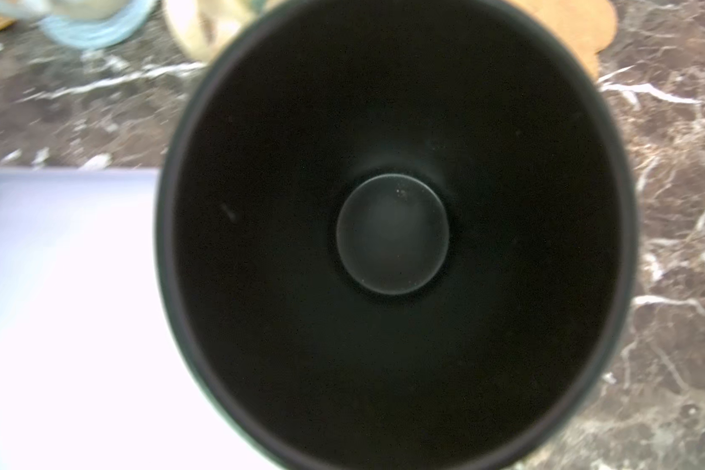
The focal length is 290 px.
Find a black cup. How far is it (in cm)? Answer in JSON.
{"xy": [398, 212], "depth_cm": 14.5}
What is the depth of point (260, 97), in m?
0.064
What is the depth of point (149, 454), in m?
0.191
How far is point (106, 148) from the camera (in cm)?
23.3
